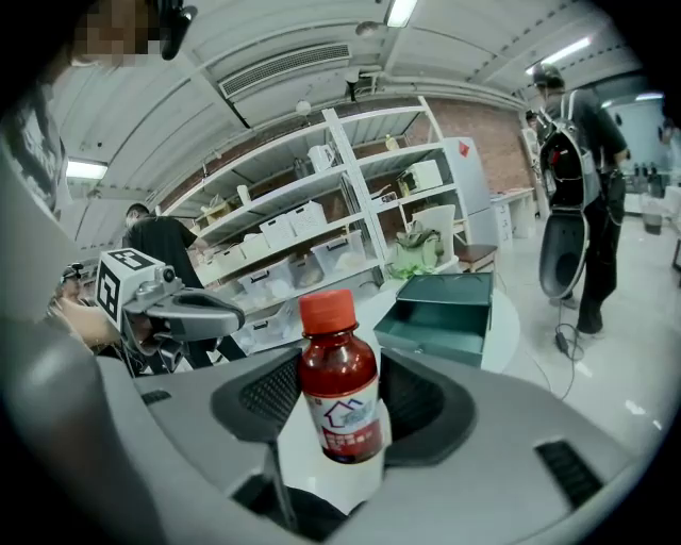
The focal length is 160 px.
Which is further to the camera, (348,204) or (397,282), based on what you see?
(348,204)

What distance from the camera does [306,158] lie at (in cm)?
158.7

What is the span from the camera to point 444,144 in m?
1.147

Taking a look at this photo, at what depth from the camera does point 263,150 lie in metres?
1.092

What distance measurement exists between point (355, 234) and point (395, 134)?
5.154ft

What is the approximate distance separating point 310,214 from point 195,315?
4.092 feet

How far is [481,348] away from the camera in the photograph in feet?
0.786

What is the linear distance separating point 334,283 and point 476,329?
1.789 meters

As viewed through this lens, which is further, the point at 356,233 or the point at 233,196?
the point at 233,196

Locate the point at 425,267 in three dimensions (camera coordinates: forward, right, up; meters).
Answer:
(0.527, 0.301, 0.004)

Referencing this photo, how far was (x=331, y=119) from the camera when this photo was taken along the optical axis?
1.066 meters

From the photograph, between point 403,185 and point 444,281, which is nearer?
point 444,281

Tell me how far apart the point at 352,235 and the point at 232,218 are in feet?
3.466

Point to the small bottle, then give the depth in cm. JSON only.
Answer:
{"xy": [341, 389], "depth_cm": 8.0}

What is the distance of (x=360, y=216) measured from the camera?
1271 millimetres

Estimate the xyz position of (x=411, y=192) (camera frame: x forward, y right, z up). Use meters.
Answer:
(1.462, 0.725, 0.783)

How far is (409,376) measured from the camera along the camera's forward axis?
0.227 ft

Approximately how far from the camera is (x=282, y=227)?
1.292 m
